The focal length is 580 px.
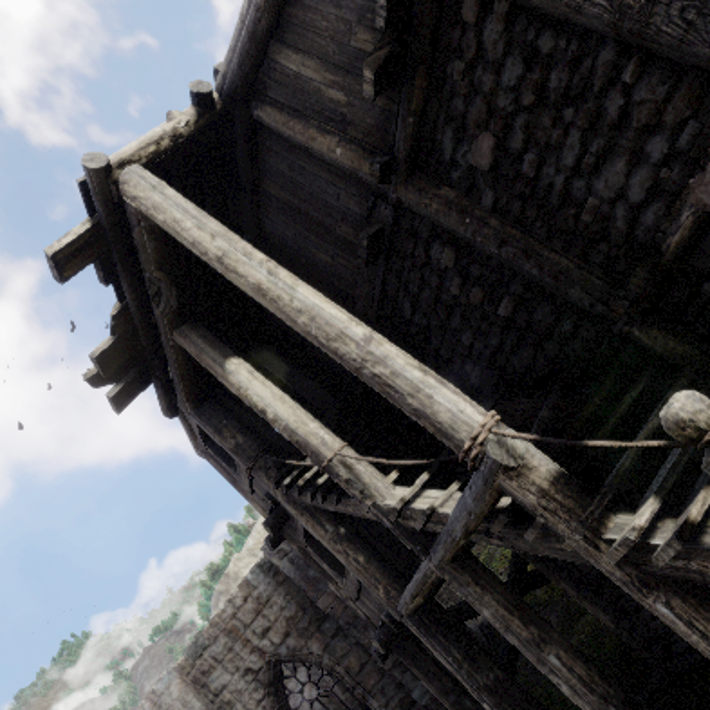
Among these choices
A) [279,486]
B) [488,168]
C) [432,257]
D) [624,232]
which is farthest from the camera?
[279,486]

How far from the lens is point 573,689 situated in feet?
18.9

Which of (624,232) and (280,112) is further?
(280,112)

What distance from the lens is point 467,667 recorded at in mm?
7804

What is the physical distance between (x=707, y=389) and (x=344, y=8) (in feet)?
16.8

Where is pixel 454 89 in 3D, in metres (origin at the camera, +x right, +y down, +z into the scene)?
(0.94, -2.53, 5.66)

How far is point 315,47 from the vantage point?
259 inches

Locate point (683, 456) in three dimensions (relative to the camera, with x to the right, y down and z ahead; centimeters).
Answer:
(242, 75, 426)

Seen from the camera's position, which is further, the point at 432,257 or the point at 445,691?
the point at 445,691

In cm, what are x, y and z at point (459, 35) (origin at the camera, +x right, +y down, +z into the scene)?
(93, -285, 532)

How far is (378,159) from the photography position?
634 centimetres

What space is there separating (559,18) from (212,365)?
5.62 meters

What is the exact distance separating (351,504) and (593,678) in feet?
10.7

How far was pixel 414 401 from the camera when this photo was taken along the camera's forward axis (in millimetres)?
4925

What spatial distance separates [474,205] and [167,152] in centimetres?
384

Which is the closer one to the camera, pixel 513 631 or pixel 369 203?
pixel 513 631

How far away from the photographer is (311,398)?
34.5 ft

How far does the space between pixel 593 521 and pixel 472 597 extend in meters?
2.53

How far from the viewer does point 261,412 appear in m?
7.61

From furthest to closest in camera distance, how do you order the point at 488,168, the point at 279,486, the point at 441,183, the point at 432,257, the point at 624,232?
the point at 279,486 → the point at 432,257 → the point at 441,183 → the point at 488,168 → the point at 624,232

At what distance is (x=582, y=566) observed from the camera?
8254 millimetres

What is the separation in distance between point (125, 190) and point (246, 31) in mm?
2322

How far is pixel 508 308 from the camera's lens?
6.59 m
